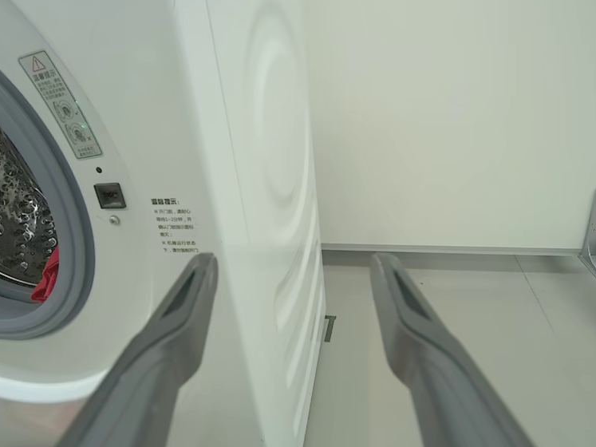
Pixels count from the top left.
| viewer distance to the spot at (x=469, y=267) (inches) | 39.6 |
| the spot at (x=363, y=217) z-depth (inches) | 37.7 |
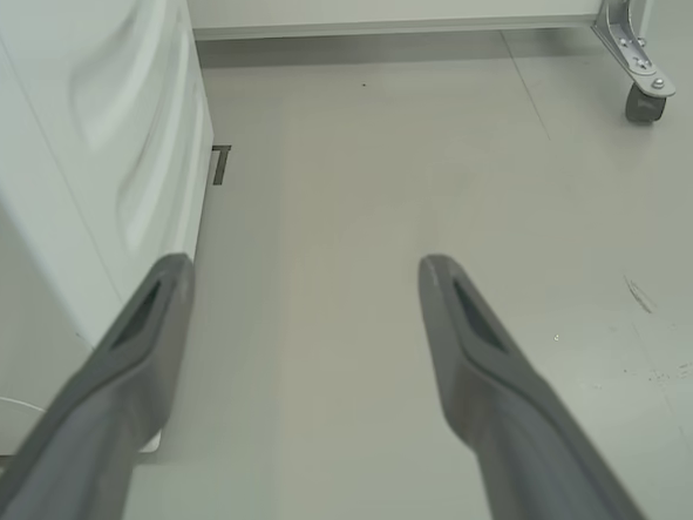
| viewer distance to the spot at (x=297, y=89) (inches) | 35.3 |
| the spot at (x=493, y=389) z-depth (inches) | 3.3 |
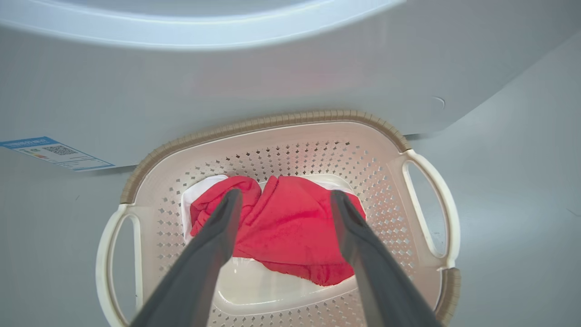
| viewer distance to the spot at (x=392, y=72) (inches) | 8.2 |
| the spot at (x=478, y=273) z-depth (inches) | 14.5 |
